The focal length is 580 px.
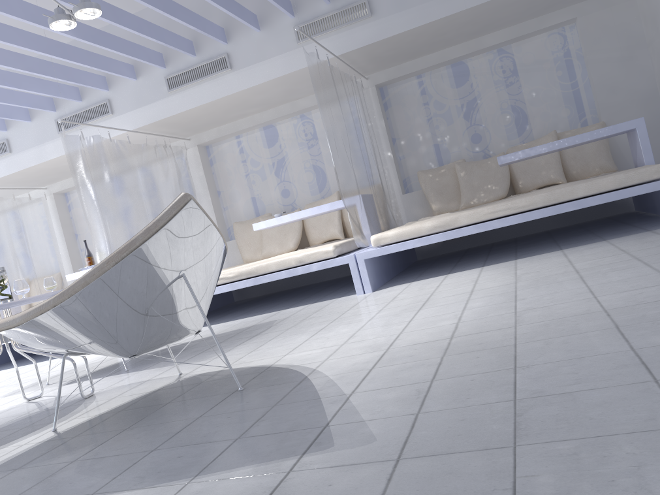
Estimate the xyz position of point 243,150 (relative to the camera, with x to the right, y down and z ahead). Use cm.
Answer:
(-101, -114, 680)

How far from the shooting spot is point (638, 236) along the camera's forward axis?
355 centimetres

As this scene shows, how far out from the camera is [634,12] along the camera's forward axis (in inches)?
207

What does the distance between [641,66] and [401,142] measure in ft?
7.67

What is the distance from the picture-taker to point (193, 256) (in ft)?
7.30

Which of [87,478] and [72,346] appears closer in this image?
[87,478]

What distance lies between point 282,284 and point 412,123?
2283 millimetres

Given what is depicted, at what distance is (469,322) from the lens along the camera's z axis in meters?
2.29

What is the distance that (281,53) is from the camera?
529 cm

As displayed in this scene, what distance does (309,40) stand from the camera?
17.0 feet

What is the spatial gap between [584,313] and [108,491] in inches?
61.2

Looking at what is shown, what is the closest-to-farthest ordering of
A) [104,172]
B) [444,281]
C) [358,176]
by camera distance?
1. [444,281]
2. [358,176]
3. [104,172]

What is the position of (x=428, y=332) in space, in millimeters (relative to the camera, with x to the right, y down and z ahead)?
(394, 338, 2314)

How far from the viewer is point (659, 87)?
5.22 metres

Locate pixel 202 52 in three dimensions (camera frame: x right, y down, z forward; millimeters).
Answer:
(-1216, -1861, 5527)

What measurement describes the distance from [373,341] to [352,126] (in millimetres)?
2869

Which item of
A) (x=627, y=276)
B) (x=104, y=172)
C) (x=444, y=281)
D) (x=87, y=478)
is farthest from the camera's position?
(x=104, y=172)

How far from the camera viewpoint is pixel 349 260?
4204 millimetres

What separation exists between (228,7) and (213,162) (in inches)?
96.5

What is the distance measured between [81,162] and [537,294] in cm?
400

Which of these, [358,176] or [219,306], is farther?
[219,306]

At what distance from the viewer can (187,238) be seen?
2.16 m

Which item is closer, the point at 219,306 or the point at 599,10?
the point at 599,10
